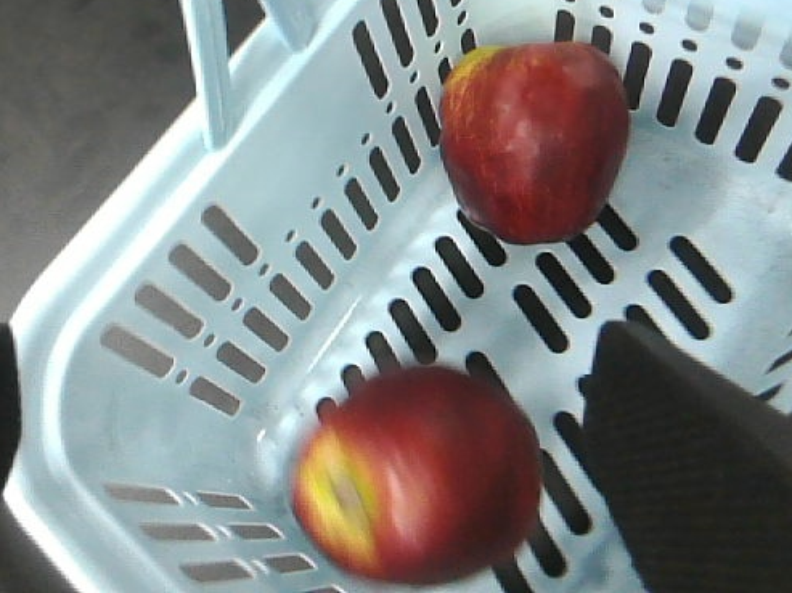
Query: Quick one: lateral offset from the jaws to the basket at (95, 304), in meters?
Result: left by 0.066m
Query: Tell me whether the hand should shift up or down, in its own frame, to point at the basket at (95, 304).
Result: down
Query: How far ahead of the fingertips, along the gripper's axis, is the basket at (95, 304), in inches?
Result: approx. 4.7in
